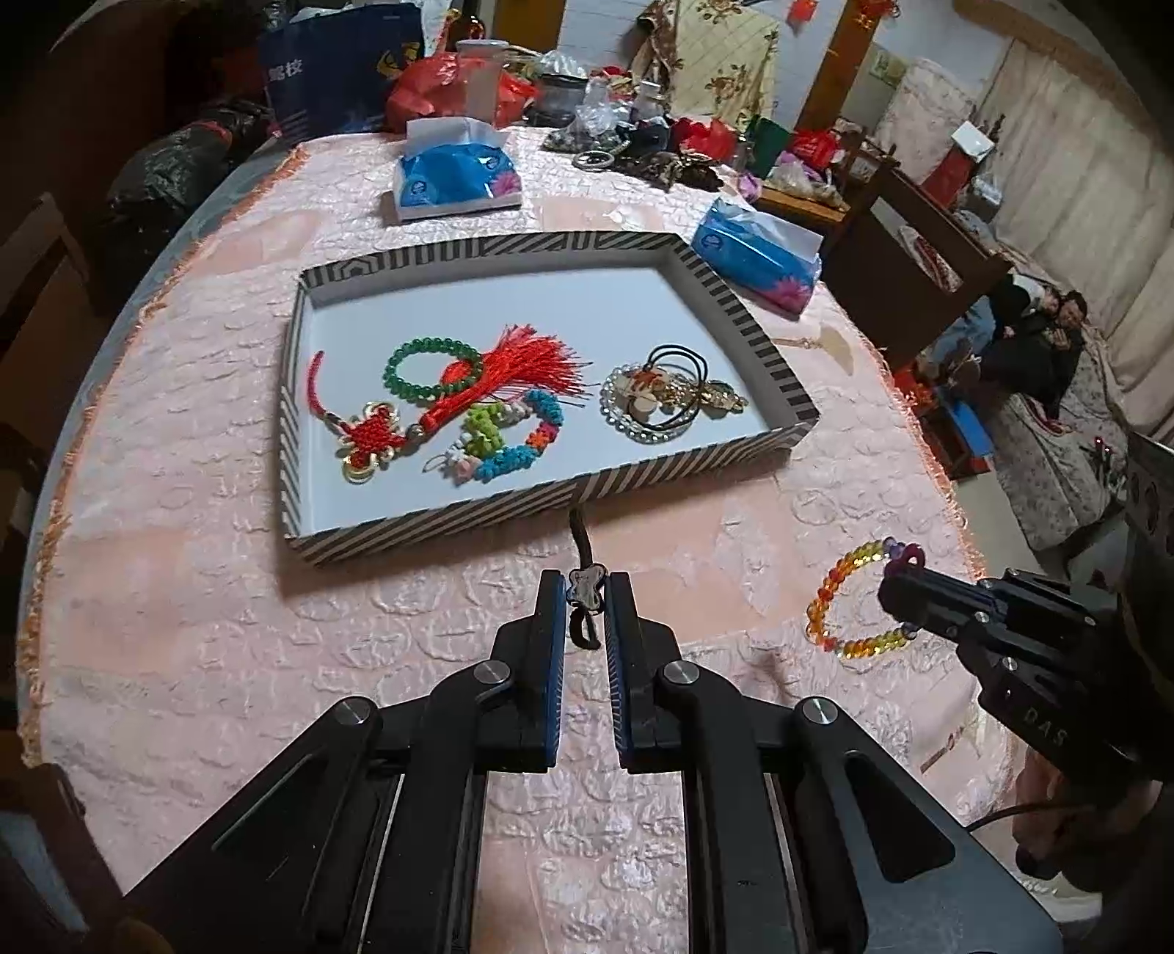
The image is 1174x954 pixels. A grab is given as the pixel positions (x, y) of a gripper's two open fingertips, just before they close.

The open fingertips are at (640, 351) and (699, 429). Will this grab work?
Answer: Yes

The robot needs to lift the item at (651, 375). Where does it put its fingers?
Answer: [[635, 346], [685, 445]]

